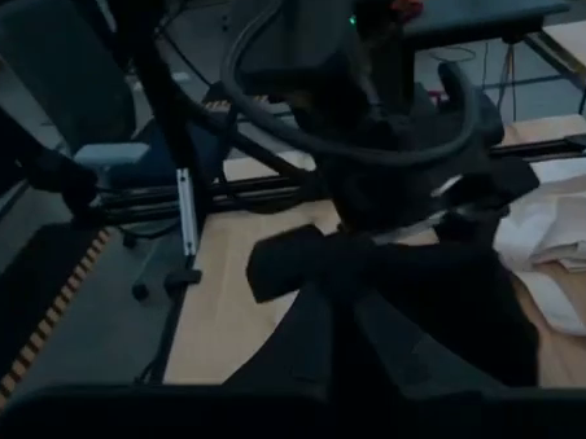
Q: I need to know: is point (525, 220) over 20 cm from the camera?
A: Yes
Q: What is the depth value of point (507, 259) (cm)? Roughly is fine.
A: 56 cm
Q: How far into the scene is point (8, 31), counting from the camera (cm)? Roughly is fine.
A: 133 cm
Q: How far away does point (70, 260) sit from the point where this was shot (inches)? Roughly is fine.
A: 82 in
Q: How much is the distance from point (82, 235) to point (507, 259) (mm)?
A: 2180 mm
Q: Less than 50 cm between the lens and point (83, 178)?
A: No
